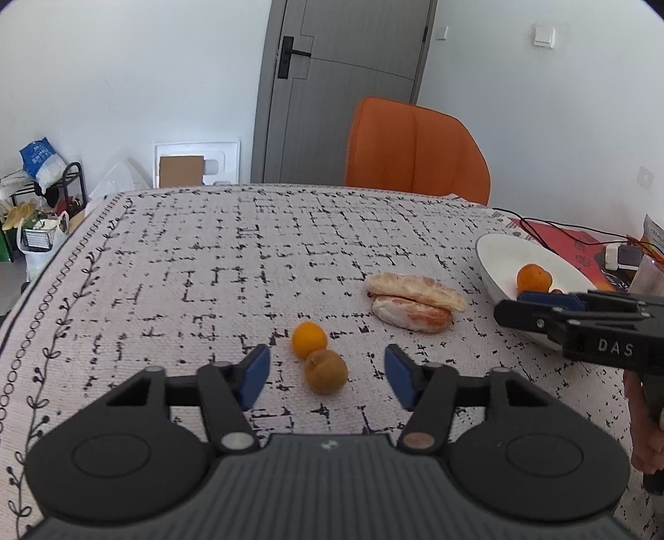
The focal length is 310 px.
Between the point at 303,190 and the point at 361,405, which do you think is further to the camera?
the point at 303,190

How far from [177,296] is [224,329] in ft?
0.184

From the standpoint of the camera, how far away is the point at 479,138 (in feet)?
3.751

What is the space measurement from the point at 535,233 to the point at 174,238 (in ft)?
2.056

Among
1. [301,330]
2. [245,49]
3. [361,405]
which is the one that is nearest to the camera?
[361,405]

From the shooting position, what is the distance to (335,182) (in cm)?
173.4

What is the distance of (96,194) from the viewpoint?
1146 millimetres

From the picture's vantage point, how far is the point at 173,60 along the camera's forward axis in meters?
1.093

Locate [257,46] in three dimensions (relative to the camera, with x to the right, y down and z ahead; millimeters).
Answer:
(-357, -1131, 1175)

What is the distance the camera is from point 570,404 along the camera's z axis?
191 millimetres

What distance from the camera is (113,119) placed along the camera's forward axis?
1.151 meters

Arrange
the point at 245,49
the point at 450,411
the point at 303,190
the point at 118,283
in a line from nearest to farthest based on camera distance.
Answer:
the point at 450,411, the point at 118,283, the point at 303,190, the point at 245,49

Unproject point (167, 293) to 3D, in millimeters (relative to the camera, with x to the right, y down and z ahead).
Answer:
(-132, 13, 226)

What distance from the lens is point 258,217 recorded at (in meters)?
0.355

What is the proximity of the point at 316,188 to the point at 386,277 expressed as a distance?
25.0cm

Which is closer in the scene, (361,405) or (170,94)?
(361,405)

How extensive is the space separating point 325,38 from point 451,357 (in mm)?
1624

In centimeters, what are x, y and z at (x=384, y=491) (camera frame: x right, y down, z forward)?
(1.0, 3.8, 4.5)

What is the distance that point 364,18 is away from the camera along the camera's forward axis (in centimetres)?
118.7

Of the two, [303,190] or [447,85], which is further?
[447,85]

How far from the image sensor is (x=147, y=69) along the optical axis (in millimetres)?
1069

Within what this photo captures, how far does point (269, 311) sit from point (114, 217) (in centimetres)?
25.8

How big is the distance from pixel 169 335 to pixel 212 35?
156.7 centimetres
